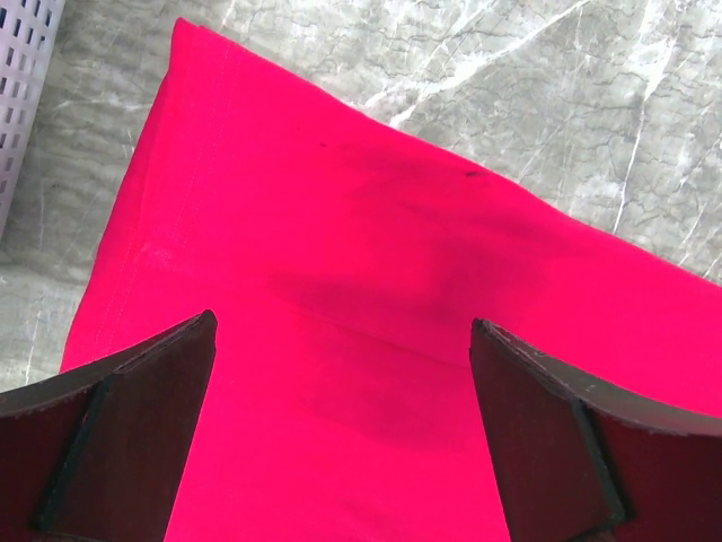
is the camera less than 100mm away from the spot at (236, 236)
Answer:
No.
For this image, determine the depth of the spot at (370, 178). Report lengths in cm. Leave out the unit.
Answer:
22.4
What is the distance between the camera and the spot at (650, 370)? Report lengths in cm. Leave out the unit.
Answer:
25.9
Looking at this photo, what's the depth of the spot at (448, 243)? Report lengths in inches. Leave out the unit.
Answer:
9.2
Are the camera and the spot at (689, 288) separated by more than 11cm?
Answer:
Yes.
